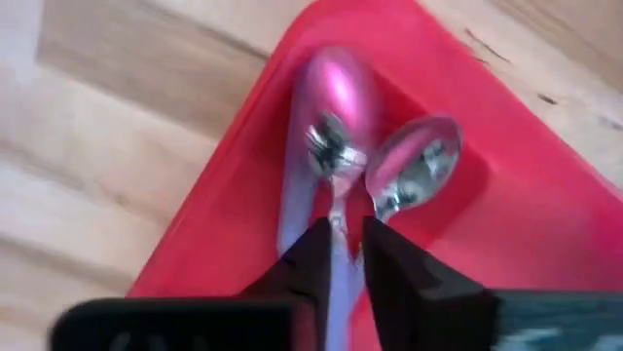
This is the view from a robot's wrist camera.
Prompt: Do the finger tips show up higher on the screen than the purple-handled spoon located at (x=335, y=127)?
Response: no

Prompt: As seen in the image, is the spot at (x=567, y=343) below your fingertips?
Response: yes

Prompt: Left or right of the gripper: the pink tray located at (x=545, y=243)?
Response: right

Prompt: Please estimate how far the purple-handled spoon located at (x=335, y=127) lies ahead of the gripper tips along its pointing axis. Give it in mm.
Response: about 28 millimetres

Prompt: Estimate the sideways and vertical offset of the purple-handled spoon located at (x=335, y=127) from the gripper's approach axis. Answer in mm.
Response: left: 4 millimetres; up: 29 millimetres

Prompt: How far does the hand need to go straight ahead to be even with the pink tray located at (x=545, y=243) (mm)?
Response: about 53 millimetres

